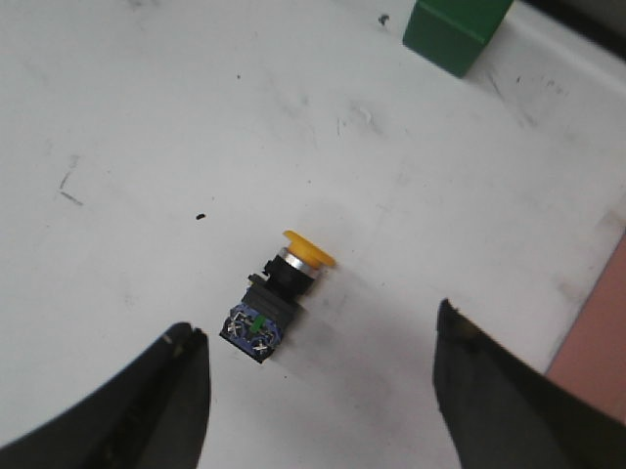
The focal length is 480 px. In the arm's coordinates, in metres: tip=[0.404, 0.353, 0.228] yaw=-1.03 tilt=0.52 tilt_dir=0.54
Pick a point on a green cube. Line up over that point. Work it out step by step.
Green cube: pixel (448, 31)
Going straight down, the gripper lands at: (320, 320)
Error right in the picture ≈ 0.080 m
Error up in the picture ≈ 0.171 m
Picture right, in the arm's axes = (cos(yaw), sin(yaw)) = (cos(-1.03), sin(-1.03)) = (0.515, -0.857)
Picture up, in the arm's axes = (-sin(yaw), cos(yaw)) = (0.857, 0.515)
Move = error right × picture right + error up × picture up = 0.080 × (0.515, -0.857) + 0.171 × (0.857, 0.515) = (0.188, 0.020) m
New position = tip + move = (0.404, 0.353) + (0.188, 0.020) = (0.592, 0.373) m
Distance to move = √(0.188² + 0.020²) = 0.189 m
Already lined up (within 0.02 m)? 0.189 ≥ 0.02, so no
